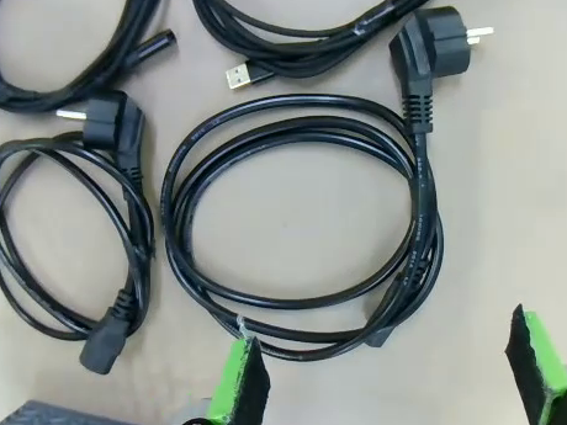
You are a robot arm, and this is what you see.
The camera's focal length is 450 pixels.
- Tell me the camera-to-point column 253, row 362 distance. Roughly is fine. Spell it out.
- thirteen centimetres
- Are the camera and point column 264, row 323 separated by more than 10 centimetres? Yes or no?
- yes
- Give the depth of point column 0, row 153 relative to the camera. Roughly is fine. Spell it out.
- twenty-seven centimetres
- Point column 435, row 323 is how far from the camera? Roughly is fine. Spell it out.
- twenty-six centimetres
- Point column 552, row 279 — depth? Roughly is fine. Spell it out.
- twenty-four centimetres
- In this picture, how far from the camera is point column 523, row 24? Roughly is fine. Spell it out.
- twenty-two centimetres
